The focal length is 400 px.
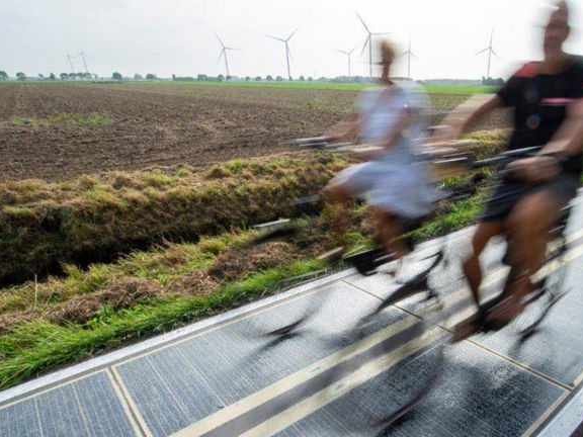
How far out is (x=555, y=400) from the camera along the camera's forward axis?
2.44 m

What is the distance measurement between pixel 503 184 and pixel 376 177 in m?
0.86

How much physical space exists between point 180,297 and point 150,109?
27367 millimetres

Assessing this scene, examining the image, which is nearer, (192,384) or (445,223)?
(192,384)

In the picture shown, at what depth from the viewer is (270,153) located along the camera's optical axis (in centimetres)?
1141

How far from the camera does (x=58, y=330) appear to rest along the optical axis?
3.42m

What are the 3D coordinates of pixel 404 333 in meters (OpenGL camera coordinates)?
(0.91, -0.93, -3.20)

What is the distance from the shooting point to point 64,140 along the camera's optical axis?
48.3 feet

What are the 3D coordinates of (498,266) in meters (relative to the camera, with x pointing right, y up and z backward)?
(2.18, -0.51, -4.11)

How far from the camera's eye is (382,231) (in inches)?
124

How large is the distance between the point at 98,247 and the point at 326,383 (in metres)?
4.71

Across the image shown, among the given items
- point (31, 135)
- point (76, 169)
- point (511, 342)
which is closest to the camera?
point (511, 342)

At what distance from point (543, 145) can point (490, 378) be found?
64.2 inches

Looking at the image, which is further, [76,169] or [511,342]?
[76,169]

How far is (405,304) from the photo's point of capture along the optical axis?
3.59 meters

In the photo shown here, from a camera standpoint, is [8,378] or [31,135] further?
[31,135]

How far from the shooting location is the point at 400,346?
3.04 metres

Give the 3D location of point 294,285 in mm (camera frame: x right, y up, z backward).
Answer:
(33, -664, -4000)

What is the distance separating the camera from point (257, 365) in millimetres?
2925

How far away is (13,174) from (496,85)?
10365 mm

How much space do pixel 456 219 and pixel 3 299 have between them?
5.46m

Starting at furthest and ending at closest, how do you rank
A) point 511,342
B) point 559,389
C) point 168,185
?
1. point 168,185
2. point 511,342
3. point 559,389

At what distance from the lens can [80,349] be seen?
316 cm
